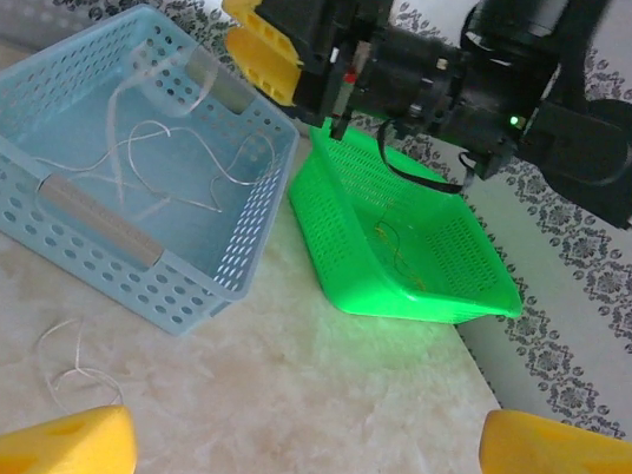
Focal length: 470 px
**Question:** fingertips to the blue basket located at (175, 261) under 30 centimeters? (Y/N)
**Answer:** Y

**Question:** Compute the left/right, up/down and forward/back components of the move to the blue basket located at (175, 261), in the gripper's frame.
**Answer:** 8.6 centimeters to the left, then 5.9 centimeters down, then 20.1 centimeters forward

